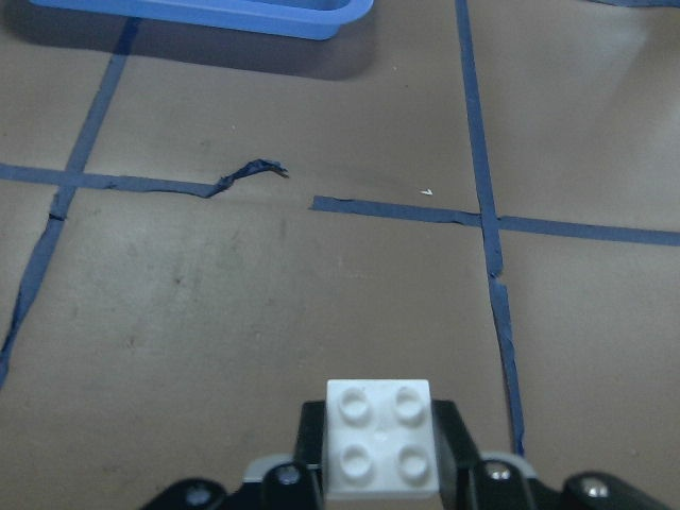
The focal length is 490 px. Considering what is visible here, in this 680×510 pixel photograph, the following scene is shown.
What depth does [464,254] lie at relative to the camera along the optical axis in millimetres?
274

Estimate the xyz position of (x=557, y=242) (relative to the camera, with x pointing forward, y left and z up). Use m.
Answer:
(0.285, -0.122, 0.005)

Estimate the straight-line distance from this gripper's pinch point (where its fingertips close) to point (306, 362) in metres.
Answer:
0.08

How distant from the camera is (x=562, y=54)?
37.8cm

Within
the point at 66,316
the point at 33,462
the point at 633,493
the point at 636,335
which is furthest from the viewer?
the point at 636,335

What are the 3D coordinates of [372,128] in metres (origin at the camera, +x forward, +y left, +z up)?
(0.317, -0.017, 0.080)

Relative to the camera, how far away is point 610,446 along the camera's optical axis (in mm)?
229

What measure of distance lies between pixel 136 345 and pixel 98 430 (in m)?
0.04

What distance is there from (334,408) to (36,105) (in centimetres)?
27.8

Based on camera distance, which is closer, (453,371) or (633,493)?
(633,493)

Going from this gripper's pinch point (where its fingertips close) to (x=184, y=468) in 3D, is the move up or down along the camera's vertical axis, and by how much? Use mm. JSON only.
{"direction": "down", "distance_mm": 31}

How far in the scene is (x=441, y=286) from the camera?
26.3 cm

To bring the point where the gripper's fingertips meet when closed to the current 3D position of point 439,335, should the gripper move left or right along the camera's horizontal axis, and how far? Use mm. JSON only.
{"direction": "right", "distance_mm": 36}

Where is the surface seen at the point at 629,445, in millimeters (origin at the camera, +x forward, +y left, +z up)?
(230, -133, -91)

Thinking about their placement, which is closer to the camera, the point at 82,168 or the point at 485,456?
the point at 485,456

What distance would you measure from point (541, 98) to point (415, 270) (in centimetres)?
17.5

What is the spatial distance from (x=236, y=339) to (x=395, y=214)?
11.3 cm

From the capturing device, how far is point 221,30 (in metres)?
0.35

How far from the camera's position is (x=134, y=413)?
21.5cm

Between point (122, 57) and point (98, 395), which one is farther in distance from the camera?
point (122, 57)

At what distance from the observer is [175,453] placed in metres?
0.21

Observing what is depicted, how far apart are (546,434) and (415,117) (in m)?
0.21

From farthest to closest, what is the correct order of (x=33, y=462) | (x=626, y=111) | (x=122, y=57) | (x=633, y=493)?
(x=626, y=111)
(x=122, y=57)
(x=33, y=462)
(x=633, y=493)

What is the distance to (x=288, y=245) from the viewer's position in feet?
0.87

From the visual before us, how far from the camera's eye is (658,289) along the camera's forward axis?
27.6cm

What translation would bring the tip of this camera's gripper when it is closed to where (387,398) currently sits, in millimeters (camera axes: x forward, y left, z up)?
(-14, -1, 16)

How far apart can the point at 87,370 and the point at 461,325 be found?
0.18 meters
